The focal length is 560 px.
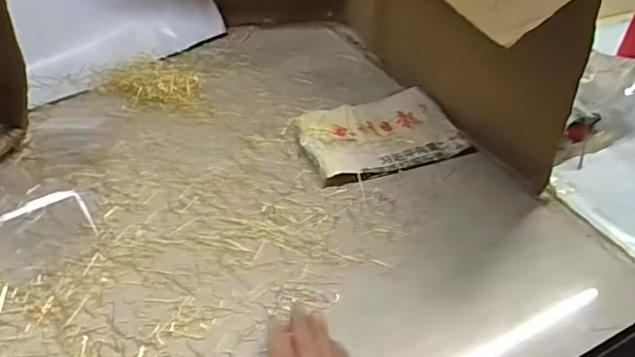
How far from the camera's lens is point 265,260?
21.62 inches

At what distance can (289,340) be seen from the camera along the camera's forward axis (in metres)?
0.45

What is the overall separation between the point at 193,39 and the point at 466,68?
42.8 cm

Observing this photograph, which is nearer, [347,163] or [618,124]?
[347,163]

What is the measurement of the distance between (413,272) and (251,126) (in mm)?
290

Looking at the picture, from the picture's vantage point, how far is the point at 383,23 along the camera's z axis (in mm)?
860

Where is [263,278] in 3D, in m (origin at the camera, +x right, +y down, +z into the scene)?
(-0.051, 0.096, 0.531)

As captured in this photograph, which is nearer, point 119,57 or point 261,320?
point 261,320

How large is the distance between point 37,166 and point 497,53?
550 mm

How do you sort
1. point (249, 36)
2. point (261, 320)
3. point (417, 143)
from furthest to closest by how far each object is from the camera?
point (249, 36) → point (417, 143) → point (261, 320)

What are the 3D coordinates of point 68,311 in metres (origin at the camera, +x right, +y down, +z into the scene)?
(-0.219, 0.118, 0.490)

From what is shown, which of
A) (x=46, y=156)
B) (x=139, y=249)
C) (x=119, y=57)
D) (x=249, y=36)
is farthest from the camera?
(x=249, y=36)

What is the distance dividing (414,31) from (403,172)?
9.58 inches

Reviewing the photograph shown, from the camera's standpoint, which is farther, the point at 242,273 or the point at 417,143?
the point at 417,143

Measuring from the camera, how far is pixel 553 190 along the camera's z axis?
0.65 m

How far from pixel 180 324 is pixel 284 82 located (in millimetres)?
431

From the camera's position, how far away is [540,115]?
60.2 cm

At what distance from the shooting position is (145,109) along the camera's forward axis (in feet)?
2.41

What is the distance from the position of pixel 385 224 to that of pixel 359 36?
0.43 metres

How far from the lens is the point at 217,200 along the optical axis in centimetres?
61.1

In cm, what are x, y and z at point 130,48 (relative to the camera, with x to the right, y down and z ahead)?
(-28.3, -19.8, 84.1)

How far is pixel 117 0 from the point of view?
0.84 m

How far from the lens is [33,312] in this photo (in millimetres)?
487
